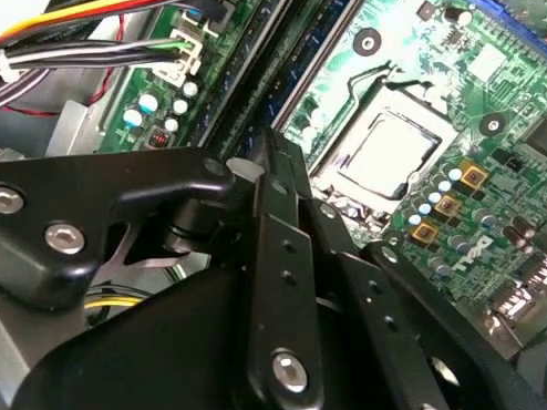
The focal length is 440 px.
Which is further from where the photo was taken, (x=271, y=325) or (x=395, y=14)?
(x=395, y=14)

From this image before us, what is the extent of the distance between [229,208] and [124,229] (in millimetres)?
29

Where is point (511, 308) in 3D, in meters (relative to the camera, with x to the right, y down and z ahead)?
(0.138, 0.060, 0.266)

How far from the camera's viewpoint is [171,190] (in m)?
0.102

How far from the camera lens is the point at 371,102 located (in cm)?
19.4

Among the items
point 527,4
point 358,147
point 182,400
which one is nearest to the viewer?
point 182,400

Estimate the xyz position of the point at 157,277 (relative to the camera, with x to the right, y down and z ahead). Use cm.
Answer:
(-6.5, 4.1, 24.5)

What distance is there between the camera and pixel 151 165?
10.4 cm

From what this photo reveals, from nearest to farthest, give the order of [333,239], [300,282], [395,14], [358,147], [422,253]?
[300,282] → [333,239] → [395,14] → [358,147] → [422,253]

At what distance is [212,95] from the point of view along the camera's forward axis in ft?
0.589

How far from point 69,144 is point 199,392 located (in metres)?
0.166

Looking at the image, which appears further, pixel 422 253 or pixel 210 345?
pixel 422 253

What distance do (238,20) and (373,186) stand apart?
0.325 ft

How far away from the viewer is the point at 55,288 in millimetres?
69

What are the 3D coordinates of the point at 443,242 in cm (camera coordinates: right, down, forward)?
(9.1, 2.0, 24.3)

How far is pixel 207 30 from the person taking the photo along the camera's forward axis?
0.166 meters

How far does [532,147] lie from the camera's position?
8.61 inches

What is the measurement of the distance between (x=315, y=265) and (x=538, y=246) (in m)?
0.192

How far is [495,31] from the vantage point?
0.188 metres

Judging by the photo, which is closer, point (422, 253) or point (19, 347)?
point (19, 347)

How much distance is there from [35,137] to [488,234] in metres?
0.238

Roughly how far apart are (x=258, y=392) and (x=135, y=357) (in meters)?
0.019

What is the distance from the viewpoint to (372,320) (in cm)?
8.7
